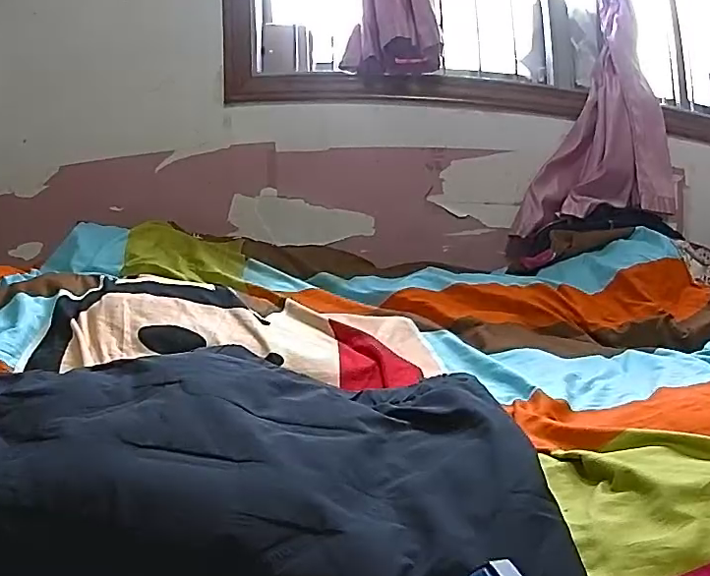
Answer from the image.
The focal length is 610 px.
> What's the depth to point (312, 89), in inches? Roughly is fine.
60 in
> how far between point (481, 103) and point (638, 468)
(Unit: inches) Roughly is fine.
48 in
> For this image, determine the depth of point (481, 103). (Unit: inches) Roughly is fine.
60 in
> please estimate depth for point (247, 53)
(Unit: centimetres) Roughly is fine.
153 cm
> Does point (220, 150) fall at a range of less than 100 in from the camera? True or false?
true
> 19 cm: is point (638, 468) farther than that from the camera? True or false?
true
